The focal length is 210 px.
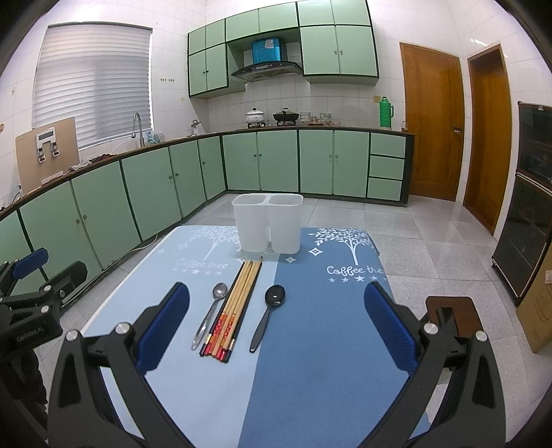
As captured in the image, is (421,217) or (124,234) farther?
(421,217)

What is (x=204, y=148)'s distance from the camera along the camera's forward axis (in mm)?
2085

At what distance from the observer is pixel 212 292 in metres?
0.380

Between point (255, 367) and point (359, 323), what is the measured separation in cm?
17.5

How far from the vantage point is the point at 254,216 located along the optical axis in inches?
17.72

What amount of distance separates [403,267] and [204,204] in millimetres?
2046

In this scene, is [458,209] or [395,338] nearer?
[395,338]

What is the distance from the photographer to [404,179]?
1848 millimetres

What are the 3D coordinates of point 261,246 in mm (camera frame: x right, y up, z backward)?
(-36, -50, -495)

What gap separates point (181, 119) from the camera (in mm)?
2291

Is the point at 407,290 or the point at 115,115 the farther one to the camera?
the point at 115,115

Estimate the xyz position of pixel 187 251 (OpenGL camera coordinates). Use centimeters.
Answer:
(-23.3, -6.6, -51.2)

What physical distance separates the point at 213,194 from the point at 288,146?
3.294ft

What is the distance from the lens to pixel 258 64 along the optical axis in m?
1.840

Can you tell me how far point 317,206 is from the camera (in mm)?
2086

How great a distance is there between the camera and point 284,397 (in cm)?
19.7

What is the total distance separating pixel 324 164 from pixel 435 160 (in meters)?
1.554
